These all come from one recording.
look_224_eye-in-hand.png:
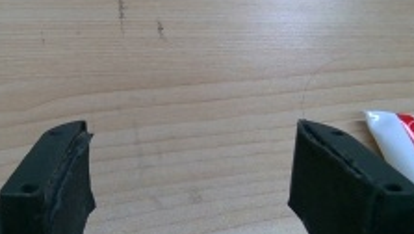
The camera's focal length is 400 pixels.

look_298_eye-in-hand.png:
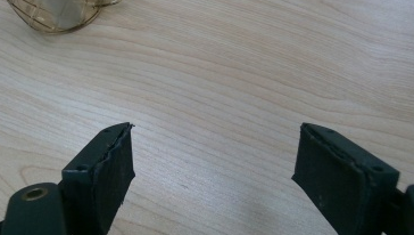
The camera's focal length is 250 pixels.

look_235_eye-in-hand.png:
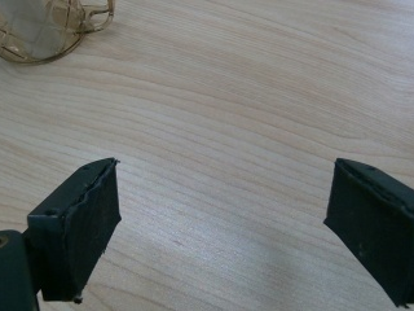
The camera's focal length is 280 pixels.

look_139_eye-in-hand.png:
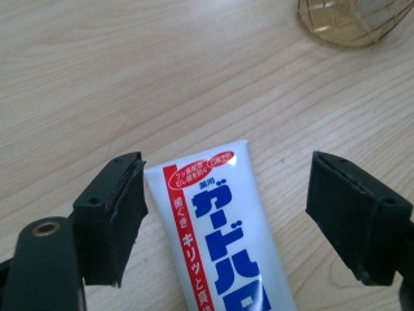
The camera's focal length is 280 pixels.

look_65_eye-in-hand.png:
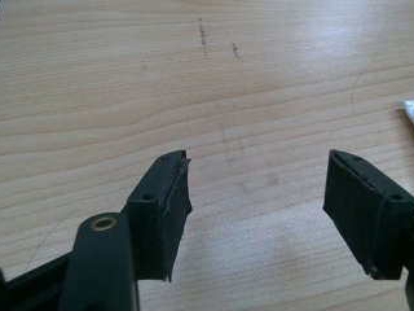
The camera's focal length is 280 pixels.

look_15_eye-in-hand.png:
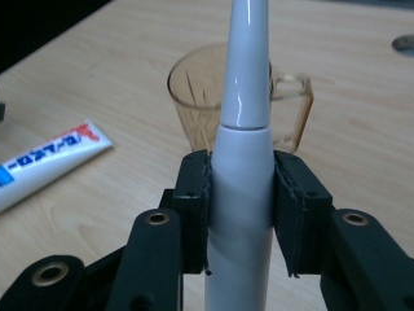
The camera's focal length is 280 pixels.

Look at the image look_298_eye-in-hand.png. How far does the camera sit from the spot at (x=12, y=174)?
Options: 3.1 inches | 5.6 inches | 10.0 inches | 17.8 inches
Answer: 5.6 inches
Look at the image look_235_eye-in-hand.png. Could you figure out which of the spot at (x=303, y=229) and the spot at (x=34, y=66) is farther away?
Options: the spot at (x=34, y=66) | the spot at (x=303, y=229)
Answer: the spot at (x=34, y=66)
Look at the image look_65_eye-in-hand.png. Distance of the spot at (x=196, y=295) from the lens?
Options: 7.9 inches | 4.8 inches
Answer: 4.8 inches
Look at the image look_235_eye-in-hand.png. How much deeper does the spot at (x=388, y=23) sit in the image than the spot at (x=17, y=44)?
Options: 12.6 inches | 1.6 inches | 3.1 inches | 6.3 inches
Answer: 1.6 inches
